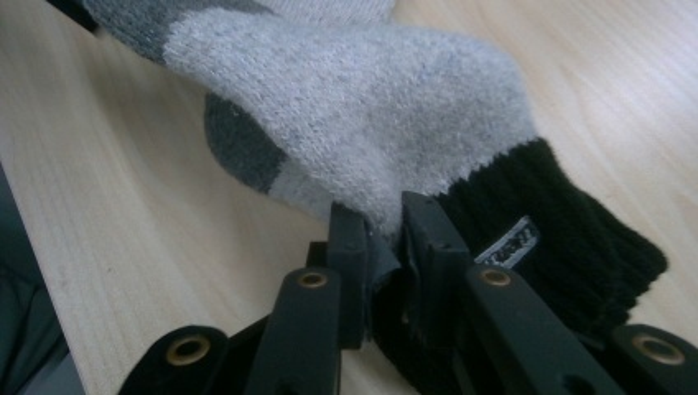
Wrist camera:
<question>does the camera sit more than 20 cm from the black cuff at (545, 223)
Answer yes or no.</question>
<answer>no</answer>
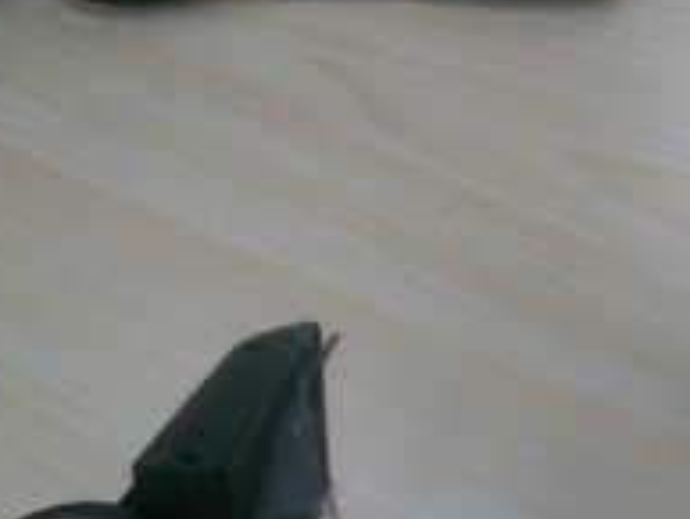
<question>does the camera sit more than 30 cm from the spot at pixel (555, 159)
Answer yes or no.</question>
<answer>no</answer>
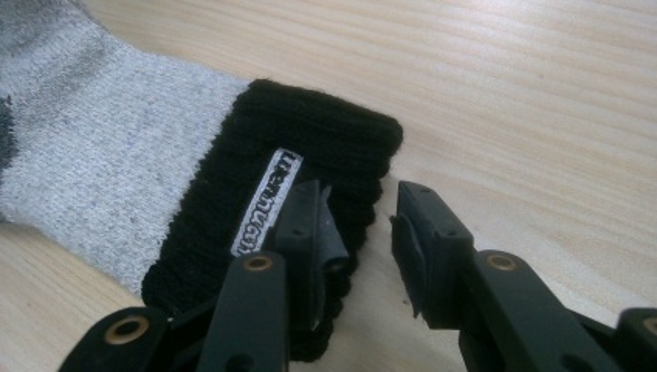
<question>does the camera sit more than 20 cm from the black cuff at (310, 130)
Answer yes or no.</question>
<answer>no</answer>
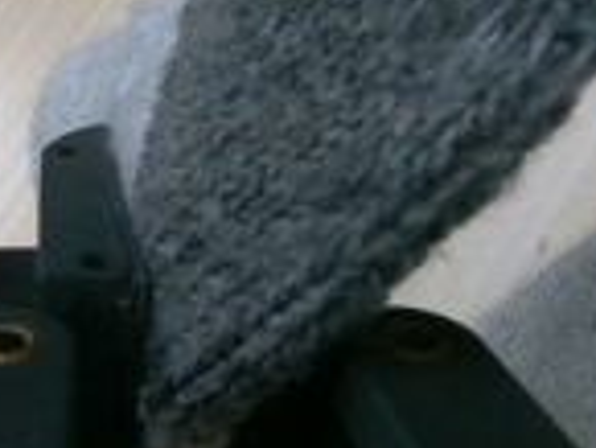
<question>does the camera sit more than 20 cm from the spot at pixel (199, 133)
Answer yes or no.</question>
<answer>no</answer>
